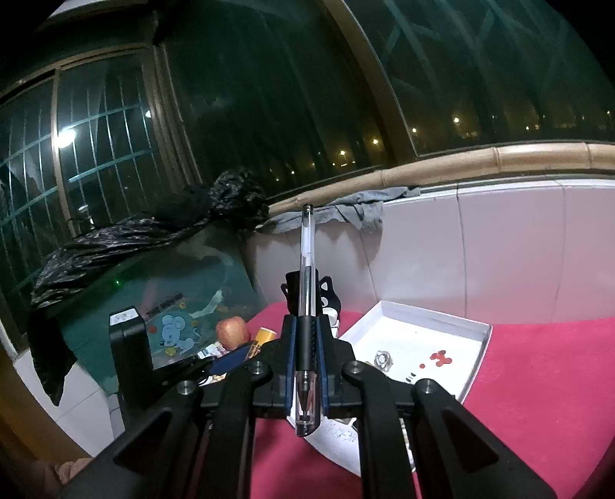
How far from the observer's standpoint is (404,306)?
0.43 metres

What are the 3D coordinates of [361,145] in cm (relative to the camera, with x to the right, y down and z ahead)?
(12.6, -25.4, 47.7)

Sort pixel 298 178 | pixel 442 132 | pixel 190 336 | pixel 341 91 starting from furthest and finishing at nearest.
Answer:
pixel 298 178 > pixel 190 336 > pixel 341 91 > pixel 442 132

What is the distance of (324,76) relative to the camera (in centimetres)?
44.4

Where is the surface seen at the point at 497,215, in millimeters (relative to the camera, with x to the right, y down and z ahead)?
(293, -65, 267)

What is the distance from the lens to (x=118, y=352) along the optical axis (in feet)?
0.33

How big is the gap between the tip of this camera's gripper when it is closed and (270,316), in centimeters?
53.8

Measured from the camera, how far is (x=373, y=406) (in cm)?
5.7

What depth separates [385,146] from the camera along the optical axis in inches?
17.34

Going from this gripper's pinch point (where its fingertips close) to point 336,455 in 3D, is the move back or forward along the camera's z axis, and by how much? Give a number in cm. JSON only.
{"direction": "forward", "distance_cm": 10.8}

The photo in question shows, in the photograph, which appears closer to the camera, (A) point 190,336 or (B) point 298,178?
(A) point 190,336

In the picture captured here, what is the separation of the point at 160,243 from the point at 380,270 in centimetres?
45.5

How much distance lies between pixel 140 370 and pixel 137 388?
0.01 metres

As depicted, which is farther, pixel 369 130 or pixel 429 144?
pixel 369 130

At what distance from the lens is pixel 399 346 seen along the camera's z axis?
0.39m

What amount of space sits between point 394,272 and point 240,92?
0.72 m

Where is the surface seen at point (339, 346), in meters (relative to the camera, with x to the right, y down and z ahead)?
(0.014, 0.037, 0.094)

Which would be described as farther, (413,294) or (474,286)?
(413,294)

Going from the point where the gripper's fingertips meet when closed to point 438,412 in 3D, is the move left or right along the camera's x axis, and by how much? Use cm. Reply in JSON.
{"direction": "right", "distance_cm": 3.8}

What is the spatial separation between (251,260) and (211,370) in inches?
20.34

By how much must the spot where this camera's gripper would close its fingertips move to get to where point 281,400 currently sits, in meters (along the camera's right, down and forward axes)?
(-0.009, 0.008, -0.064)

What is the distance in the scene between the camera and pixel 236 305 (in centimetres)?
63.5

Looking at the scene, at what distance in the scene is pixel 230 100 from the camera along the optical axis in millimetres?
656

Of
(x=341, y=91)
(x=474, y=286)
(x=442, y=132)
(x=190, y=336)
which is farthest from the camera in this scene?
(x=190, y=336)

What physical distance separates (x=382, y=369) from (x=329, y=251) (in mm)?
269

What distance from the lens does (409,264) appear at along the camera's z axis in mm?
405

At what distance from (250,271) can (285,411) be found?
2.274 ft
